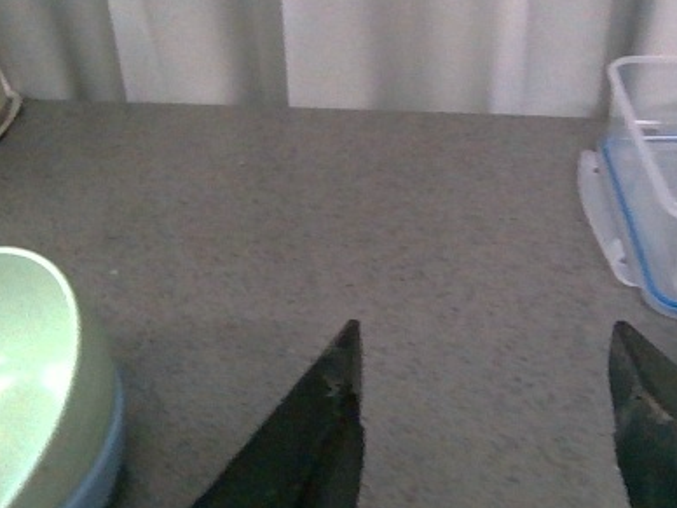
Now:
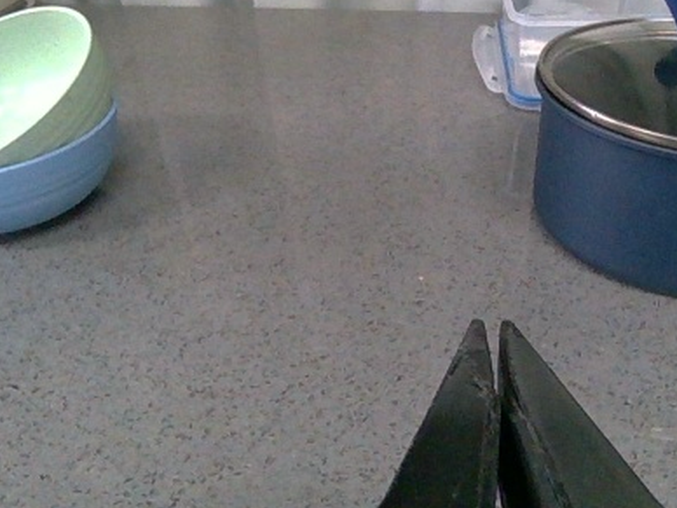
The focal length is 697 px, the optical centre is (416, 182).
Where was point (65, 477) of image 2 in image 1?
out of view
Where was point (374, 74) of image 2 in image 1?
[456, 238]
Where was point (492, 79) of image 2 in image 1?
[622, 262]
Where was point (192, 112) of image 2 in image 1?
[224, 317]
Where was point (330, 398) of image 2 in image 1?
out of view
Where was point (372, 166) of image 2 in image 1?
[485, 444]
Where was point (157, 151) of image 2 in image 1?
[180, 403]
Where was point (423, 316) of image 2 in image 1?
out of view
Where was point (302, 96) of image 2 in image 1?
[368, 284]
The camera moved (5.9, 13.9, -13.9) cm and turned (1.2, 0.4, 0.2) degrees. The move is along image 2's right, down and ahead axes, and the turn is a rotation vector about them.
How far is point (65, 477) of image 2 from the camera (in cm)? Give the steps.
In image 1: out of view, so can't triangulate
Depth ≈ 26.0 cm
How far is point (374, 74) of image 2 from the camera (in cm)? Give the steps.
In image 1: (456, 238)
Lens distortion: small
Corrected for the turn = (456, 238) rotated by (-1.2, -0.4, -0.2) degrees = (451, 253)
Disparity in y = 253 − 74 = 179 px
Pixels from centre = 253 − 182 = 71 px
Depth = (focal length × move down − pixels from centre × move ahead) ÷ disparity = (697 × 13.9 − 71 × (-13.9)) ÷ 179 = (9688.3 − (-986.9)) ÷ 179 = 10675.2 ÷ 179 = 59.6 cm
